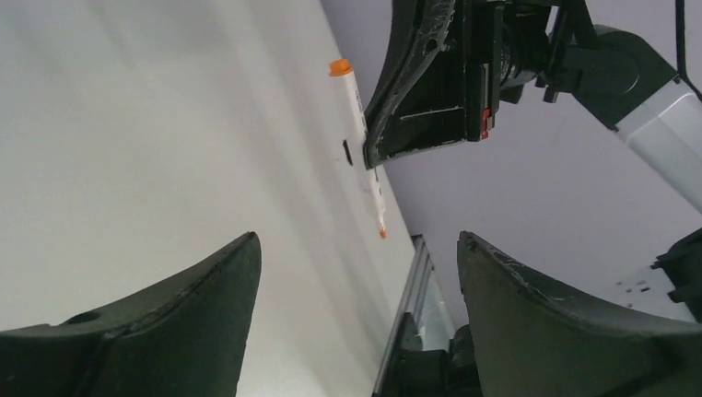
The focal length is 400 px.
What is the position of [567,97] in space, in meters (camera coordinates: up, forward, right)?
(0.166, 0.630, 0.353)

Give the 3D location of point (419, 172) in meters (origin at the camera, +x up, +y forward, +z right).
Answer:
(0.049, 0.746, 0.130)

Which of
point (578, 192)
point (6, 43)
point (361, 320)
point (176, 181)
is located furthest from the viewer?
point (578, 192)

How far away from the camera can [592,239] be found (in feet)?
2.323

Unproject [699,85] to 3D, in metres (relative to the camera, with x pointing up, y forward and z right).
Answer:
(0.167, 0.561, 0.515)

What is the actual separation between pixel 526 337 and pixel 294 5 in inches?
21.07

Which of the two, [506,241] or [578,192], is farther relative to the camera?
[506,241]

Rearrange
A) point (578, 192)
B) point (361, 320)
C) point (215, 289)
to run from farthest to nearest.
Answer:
point (578, 192) → point (361, 320) → point (215, 289)

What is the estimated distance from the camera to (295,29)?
0.505m

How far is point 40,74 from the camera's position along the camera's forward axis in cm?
21.8

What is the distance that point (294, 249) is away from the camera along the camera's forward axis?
0.394 meters

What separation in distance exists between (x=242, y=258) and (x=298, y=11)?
48.8 centimetres

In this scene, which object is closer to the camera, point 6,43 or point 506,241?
point 6,43

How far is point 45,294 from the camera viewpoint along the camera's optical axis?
7.76 inches

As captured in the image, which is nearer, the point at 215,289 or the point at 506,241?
the point at 215,289

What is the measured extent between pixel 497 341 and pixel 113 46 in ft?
0.942

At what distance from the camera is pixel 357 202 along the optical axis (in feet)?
1.827

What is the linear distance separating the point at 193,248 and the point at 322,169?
227mm

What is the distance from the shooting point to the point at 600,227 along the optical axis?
695 mm

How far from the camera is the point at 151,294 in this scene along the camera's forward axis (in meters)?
0.090

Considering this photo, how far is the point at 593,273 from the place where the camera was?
73.5cm

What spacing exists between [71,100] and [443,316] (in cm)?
74.1

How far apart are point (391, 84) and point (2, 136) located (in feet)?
0.659
